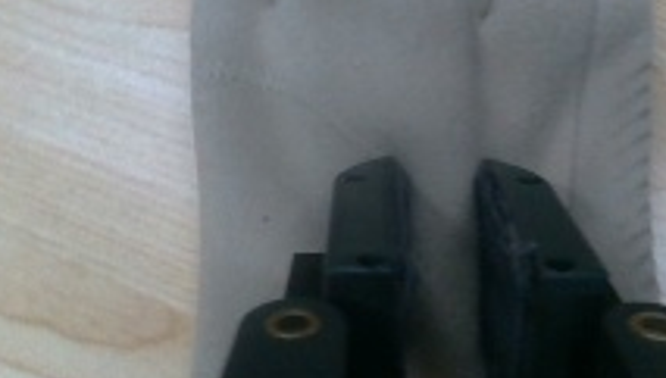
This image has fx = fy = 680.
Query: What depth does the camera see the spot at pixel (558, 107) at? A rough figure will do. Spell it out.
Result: Four inches
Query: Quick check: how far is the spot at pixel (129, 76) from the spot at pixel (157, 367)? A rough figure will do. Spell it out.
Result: Two inches
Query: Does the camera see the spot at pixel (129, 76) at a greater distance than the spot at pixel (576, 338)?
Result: Yes
